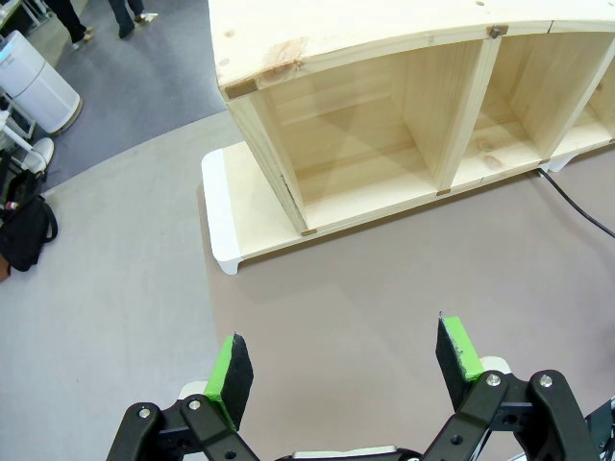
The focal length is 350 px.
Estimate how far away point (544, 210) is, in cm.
47.2
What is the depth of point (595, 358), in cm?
37.6
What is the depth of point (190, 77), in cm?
151.2
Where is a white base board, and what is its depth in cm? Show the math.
Position in the image: (219, 216)
Opposite edges: (207, 214), (232, 210)
Apparent size = sqrt((232 - 207)^2 + (214 - 210)^2) = 25 px
True size ≈ 3.9 cm
Distance from the camera = focal length * true size / apparent size = 350 * 3.9 / 25 = 54.6 cm
